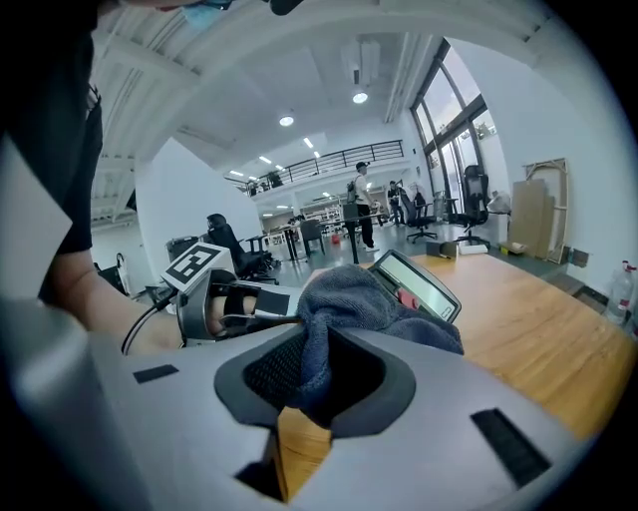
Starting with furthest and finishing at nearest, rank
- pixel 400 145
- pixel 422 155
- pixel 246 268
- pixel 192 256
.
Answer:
pixel 400 145 > pixel 422 155 > pixel 246 268 > pixel 192 256

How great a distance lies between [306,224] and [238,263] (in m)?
1.698

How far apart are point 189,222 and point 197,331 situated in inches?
141.03

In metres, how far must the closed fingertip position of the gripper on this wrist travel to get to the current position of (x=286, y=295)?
0.034

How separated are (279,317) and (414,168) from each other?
6.632 m

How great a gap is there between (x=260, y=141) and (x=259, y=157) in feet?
2.801

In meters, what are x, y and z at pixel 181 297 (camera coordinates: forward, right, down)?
(0.102, -0.120, 0.040)

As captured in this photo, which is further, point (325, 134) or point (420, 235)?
point (325, 134)

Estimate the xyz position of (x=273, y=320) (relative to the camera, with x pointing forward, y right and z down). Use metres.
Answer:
(0.116, -0.038, 0.057)

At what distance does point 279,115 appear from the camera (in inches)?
176.45

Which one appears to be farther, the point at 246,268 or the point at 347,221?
the point at 246,268

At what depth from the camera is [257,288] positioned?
13.0 centimetres

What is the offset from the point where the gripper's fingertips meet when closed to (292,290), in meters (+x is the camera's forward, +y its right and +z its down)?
(0.025, -0.017, -0.018)

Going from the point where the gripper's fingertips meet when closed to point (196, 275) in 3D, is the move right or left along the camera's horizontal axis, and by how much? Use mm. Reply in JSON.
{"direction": "left", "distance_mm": 108}

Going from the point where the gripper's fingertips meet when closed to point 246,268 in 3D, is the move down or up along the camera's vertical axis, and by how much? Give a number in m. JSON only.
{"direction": "down", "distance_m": 0.161}

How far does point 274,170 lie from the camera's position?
6798mm

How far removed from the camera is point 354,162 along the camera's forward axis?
5.727 meters

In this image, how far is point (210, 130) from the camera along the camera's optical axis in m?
4.040

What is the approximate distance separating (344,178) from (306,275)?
200.96 inches

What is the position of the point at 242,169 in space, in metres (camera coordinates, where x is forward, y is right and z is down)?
(6.651, -3.903, -4.249)

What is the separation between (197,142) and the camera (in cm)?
423.4

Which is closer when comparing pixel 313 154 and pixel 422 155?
pixel 422 155

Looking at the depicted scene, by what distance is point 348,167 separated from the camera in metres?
5.653

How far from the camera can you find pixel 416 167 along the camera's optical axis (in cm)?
448.4

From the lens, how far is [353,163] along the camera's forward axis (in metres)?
5.755

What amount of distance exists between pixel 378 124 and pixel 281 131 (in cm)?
408.0

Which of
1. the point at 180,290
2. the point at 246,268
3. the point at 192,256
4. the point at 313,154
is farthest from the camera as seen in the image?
the point at 313,154
